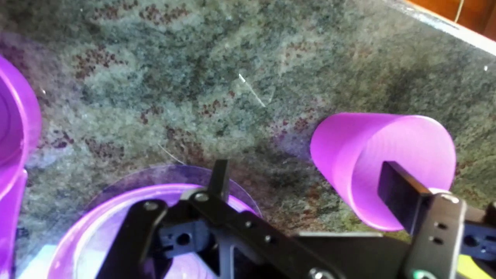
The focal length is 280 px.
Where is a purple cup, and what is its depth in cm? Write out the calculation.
Location: (359, 140)
Endpoints: (339, 195), (429, 118)
Size in pixels = sqrt((429 - 339)^2 + (195 - 118)^2) = 118 px
Physical size ≈ 7.1 cm
Depth = focal length * physical size / size in pixels = 280 * 7.1 / 118 = 16.8 cm
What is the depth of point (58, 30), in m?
0.193
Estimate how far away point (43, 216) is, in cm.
21.9
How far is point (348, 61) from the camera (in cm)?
24.2
